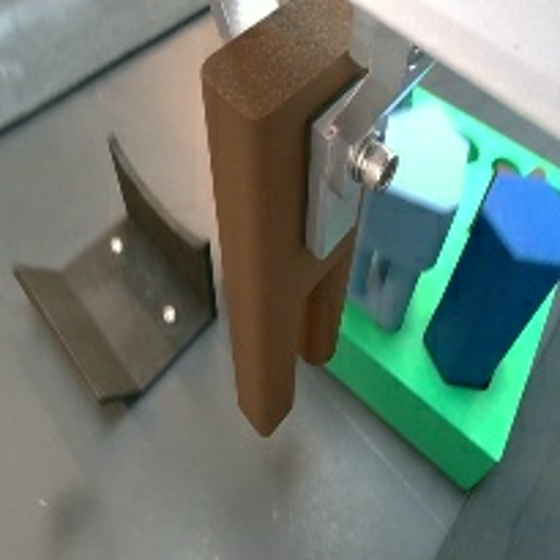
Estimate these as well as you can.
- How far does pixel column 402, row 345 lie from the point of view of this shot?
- 29.6 centimetres
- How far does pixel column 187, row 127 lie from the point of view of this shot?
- 46.4 centimetres
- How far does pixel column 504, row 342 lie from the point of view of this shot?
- 24.9 centimetres
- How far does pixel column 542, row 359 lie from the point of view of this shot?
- 34.5 centimetres
